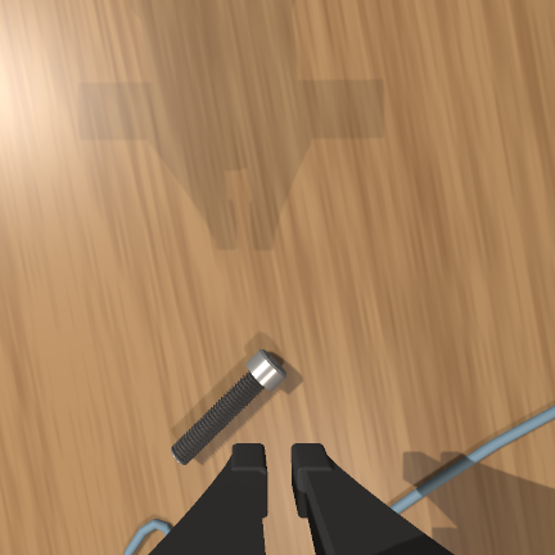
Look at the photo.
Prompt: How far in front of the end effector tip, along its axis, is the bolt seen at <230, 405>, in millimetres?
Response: 97

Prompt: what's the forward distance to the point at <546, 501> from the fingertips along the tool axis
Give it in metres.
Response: 0.11

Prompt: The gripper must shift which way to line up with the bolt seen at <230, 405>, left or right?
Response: left

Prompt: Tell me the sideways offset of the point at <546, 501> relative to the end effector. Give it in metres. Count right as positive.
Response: 0.14

